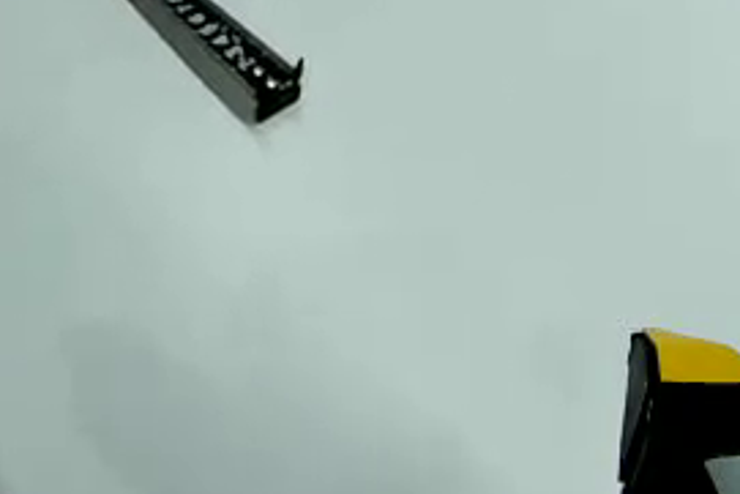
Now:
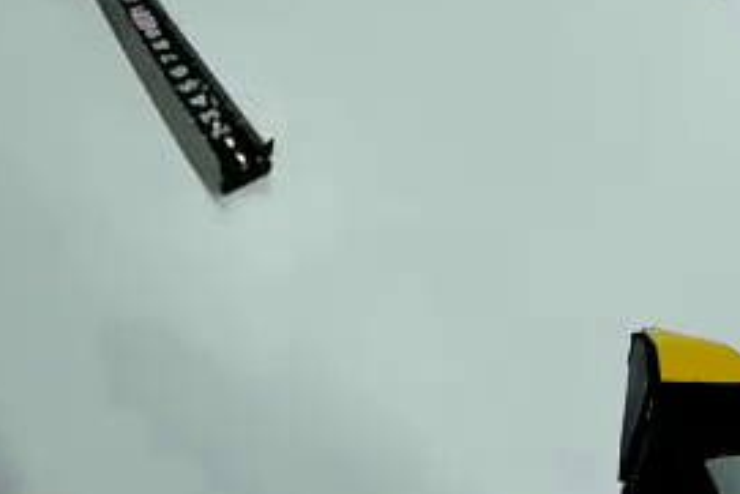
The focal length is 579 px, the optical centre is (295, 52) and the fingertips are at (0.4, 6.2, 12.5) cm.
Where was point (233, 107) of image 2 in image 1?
[256, 42]
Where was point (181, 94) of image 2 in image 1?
[202, 36]
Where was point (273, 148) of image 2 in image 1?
[301, 72]
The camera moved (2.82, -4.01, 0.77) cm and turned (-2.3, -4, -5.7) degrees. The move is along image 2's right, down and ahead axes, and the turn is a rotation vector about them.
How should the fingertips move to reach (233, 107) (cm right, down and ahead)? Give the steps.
In image 1: (256, 42)
Lens distortion: small
Corrected for the turn = (256, 42) rotated by (2.3, 4, 5.7) degrees = (299, 17)
Parallax in y = 17 − 107 = -90 px
Pixels from centre = 17 − 52 = -35 px
Depth = (focal length × move down − pixels from centre × move ahead) ÷ parallax = (579 × (-4.01) − (-35) × 0.77) ÷ (-90) = (-2321.79 − (-26.95)) ÷ (-90) = -2294.84 ÷ (-90) = 25.5 cm
Right of the camera = (x − centre x) × depth ÷ focal length = (233 − 295) × 25.5 ÷ 579 = -2.7 cm
Down from the camera = (y − centre y) × depth ÷ focal length = (107 − 52) × 25.5 ÷ 579 = 2.4 cm
Offset = (right, down, depth) − fingertips = (-2.7, 2.4, 25.5) − (0.4, 6.2, 12.5) = (-3.1, -3.8, 13.0) cm
Is that point where the fingertips would close? no
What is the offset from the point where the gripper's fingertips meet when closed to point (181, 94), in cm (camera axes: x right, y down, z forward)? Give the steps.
In image 1: (202, 36)
Lens distortion: small
Corrected for the turn = (202, 36) rotated by (2.3, 4, 5.7) degrees = (246, 6)
Parallax in y = 6 − 94 = -88 px
Pixels from centre = 6 − 52 = -46 px
Depth = (focal length × move down − pixels from centre × move ahead) ÷ parallax = (579 × (-4.01) − (-46) × 0.77) ÷ (-88) = (-2321.79 − (-35.42)) ÷ (-88) = -2286.37 ÷ (-88) = 26.0 cm
Right of the camera = (x − centre x) × depth ÷ focal length = (181 − 295) × 26.0 ÷ 579 = -5.1 cm
Down from the camera = (y − centre y) × depth ÷ focal length = (94 − 52) × 26.0 ÷ 579 = 1.9 cm
Offset = (right, down, depth) − fingertips = (-5.1, 1.9, 26.0) − (0.4, 6.2, 12.5) = (-5.5, -4.3, 13.5) cm
Is that point where the fingertips would close? no
